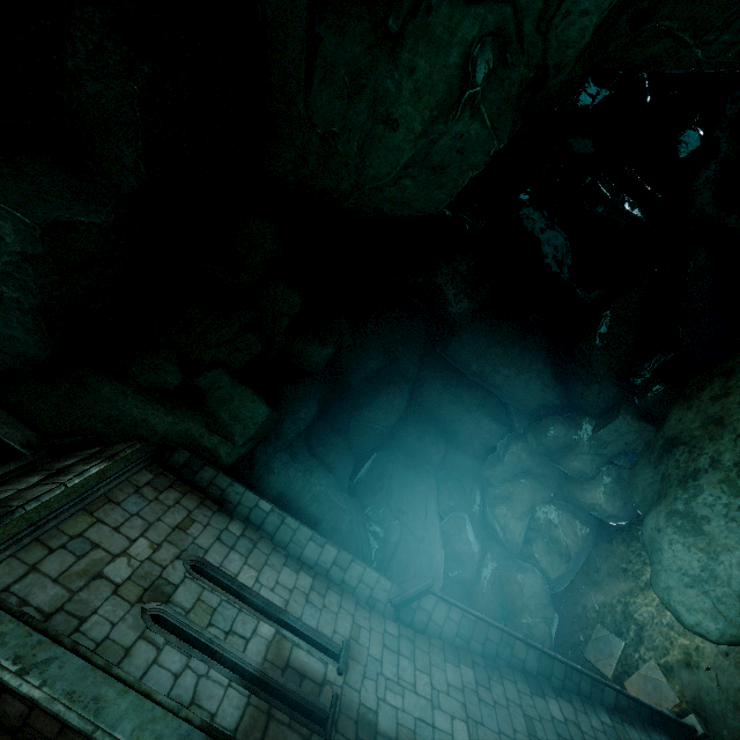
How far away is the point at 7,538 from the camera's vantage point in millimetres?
4754

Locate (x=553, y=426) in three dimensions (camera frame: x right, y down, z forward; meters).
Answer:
(7.33, 2.24, 14.79)

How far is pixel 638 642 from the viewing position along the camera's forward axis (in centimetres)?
1068

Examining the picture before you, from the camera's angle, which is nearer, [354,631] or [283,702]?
[283,702]

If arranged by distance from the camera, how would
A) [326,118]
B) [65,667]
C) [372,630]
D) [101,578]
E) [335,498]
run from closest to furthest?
[65,667]
[101,578]
[326,118]
[372,630]
[335,498]

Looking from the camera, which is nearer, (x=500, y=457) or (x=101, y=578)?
(x=101, y=578)

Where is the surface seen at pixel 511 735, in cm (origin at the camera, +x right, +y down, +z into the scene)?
(247, 638, 645)

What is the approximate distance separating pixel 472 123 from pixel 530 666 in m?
10.5

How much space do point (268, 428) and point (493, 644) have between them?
6.71 m

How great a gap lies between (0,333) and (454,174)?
827cm

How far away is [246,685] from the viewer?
16.6 feet

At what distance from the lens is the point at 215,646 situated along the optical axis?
5277 mm

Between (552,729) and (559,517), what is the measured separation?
8580 mm

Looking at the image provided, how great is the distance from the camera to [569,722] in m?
7.24

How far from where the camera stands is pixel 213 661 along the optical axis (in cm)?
508

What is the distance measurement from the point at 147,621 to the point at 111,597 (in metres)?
0.59

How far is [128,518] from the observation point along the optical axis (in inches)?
241

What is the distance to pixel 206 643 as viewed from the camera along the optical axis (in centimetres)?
525

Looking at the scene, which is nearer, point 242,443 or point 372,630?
point 372,630

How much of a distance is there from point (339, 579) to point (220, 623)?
257 centimetres

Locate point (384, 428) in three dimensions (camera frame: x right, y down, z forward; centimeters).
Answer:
(55, 222, 1405)

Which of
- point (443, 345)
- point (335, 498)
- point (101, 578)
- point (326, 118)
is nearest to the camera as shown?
point (101, 578)

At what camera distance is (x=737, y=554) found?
5188 mm
